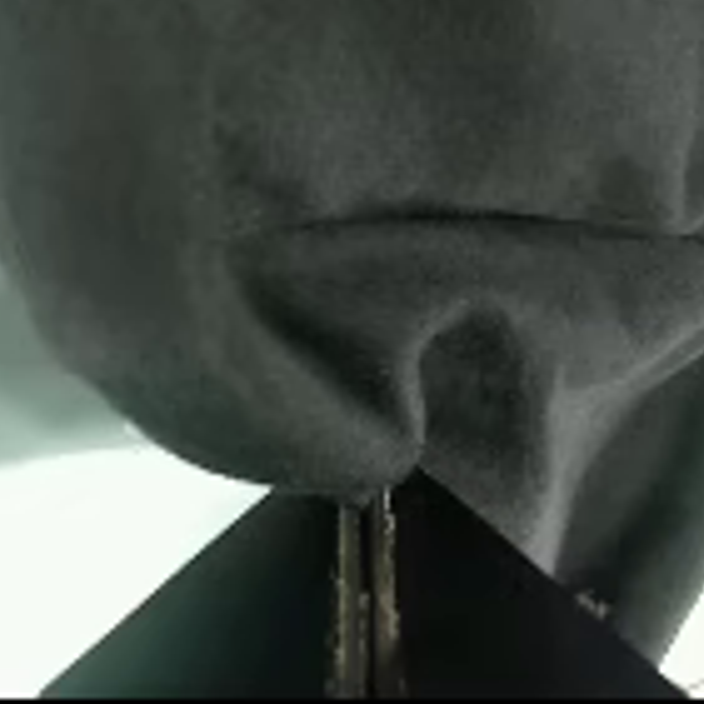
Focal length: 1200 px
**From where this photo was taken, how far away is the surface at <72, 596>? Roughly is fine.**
The estimated depth of the surface at <72, 596> from the camera is 16 centimeters.

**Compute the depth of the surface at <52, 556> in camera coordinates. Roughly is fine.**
The distance from the camera to the surface at <52, 556> is 16 centimeters.

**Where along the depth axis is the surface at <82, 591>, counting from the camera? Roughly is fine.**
The surface at <82, 591> sits 16 centimeters from the camera.

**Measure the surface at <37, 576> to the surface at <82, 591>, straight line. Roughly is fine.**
The 3D distance between the surface at <37, 576> and the surface at <82, 591> comes to 1 centimeter.

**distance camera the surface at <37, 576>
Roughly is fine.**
The distance from the camera to the surface at <37, 576> is 16 centimeters.

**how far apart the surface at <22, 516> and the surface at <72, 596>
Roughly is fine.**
The Euclidean distance from the surface at <22, 516> to the surface at <72, 596> measures 2 centimeters.

